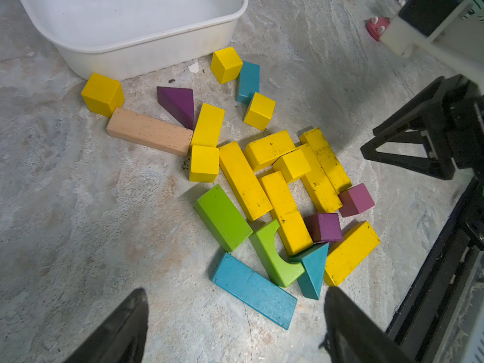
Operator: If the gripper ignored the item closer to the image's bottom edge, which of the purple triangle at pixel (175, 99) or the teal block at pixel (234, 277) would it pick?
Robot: the purple triangle
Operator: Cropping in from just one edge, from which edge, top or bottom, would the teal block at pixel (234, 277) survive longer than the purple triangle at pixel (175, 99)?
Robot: top
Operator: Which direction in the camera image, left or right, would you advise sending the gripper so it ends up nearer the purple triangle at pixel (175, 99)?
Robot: left
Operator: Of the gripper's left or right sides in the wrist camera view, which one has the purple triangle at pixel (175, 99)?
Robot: left
